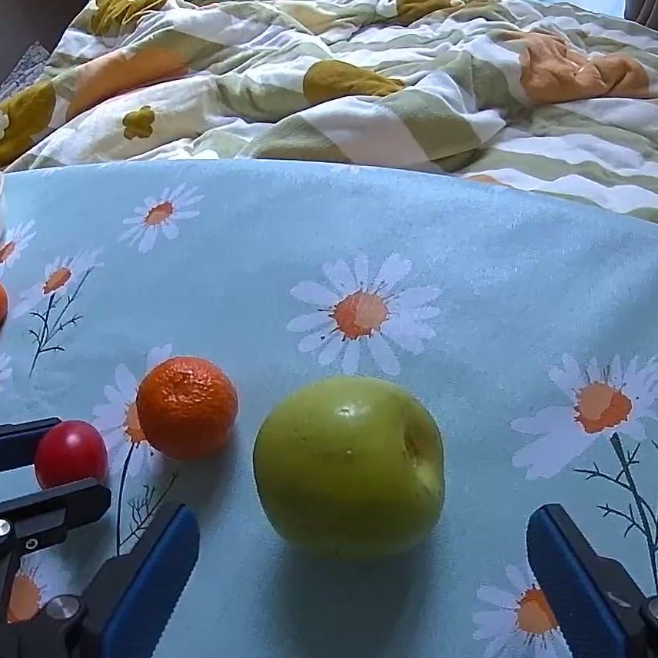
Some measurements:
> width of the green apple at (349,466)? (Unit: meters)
Just about 0.051 meters.
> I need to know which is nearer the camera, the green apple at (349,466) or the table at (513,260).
the green apple
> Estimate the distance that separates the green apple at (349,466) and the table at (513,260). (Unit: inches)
Best guess: 5.0 inches.
